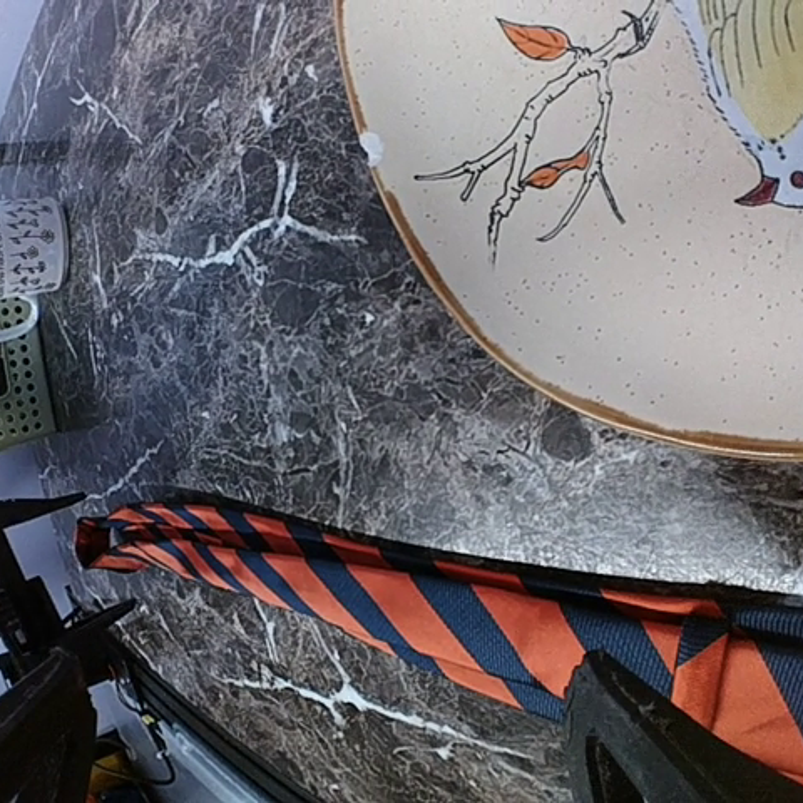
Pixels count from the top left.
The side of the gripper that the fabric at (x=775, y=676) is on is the right.
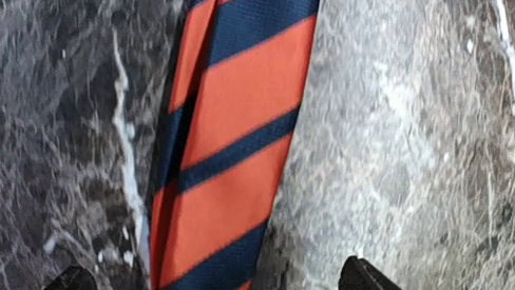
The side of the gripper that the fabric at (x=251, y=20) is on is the right.
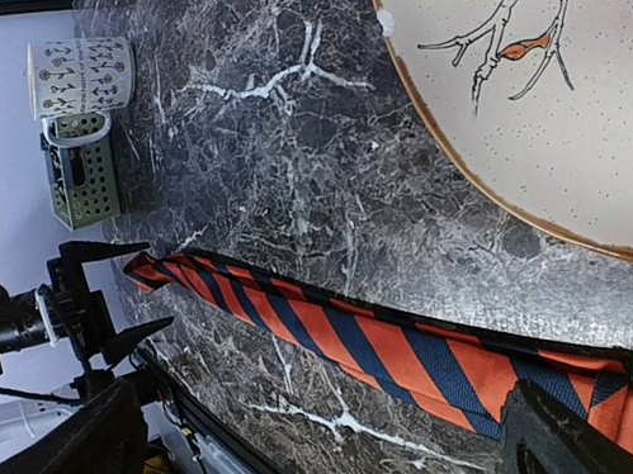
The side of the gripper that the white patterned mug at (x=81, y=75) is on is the left.
